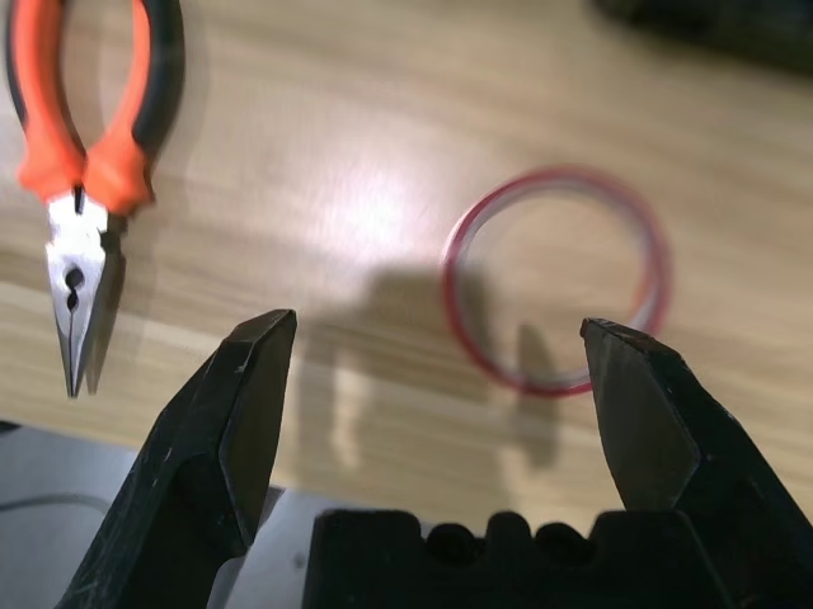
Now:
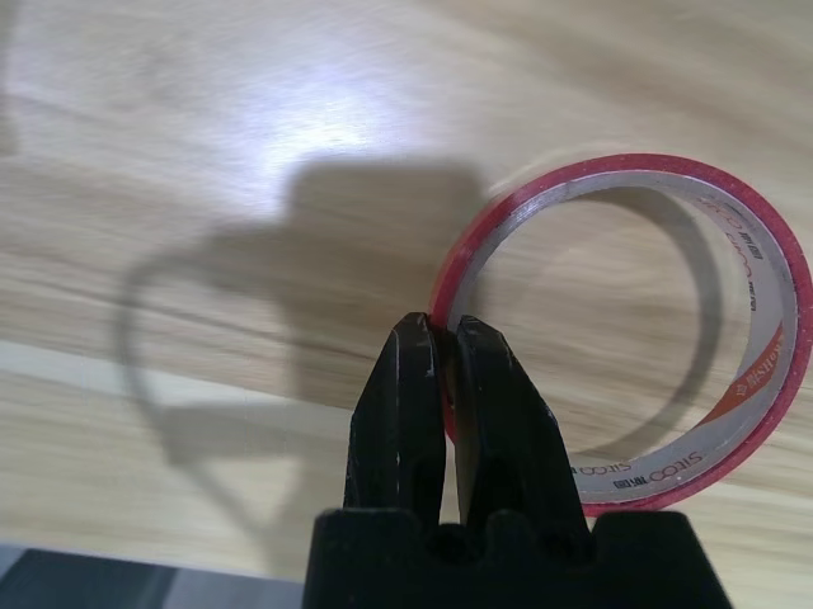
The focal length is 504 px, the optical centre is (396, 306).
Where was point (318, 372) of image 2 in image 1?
[360, 352]
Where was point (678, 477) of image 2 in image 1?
hidden
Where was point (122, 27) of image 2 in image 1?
[250, 139]
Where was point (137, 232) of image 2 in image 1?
[251, 260]
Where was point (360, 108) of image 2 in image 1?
[390, 182]
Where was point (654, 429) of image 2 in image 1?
hidden
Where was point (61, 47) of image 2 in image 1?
[215, 152]
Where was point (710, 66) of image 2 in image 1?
[625, 150]
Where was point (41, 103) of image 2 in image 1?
[202, 184]
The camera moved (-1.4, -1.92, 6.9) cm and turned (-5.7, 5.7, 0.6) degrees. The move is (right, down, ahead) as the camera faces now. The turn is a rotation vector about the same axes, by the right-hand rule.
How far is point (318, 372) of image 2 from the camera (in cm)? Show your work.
Same point in image 1: (360, 352)
Lens distortion: small
Corrected for the turn = (360, 352) rotated by (5.7, -5.7, -0.6) degrees = (310, 303)
Shift in y = 303 − 372 = -69 px
Pixels from centre = 303 − 306 = -3 px
Depth = (focal length × move down − pixels from centre × move ahead) ÷ shift = (504 × (-1.92) − (-3) × 6.9) ÷ (-69) = (-967.68 − (-20.7)) ÷ (-69) = -946.98 ÷ (-69) = 13.7 cm
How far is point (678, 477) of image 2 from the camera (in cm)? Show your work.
Same point in image 1: hidden, so can't triangulate
Estimated depth ≈ 13.4 cm
